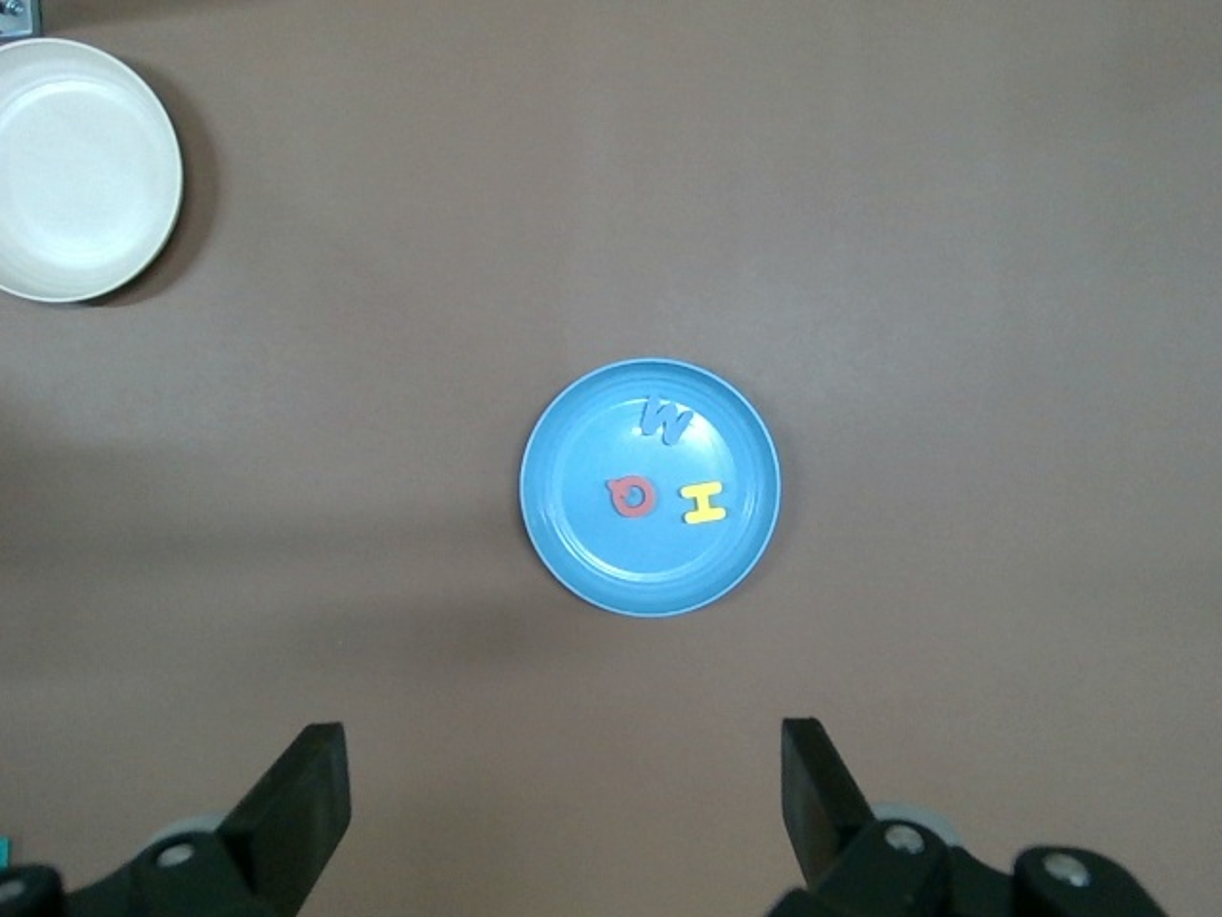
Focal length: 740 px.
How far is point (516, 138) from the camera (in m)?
0.58
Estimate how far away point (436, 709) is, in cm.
60.1
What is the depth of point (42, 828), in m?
0.62
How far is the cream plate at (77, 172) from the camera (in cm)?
56.4
